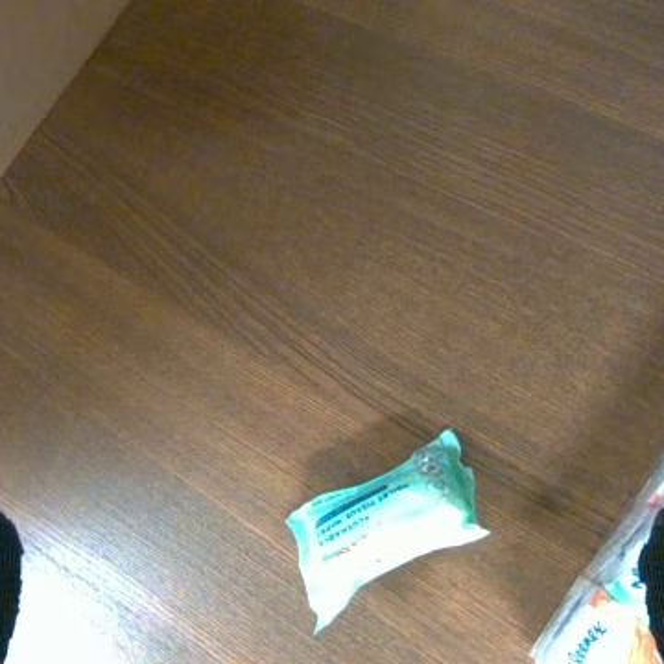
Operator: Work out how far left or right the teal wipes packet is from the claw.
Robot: From here, 0.7 centimetres to the right.
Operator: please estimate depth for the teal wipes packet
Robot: The camera is 34.4 centimetres from the teal wipes packet.
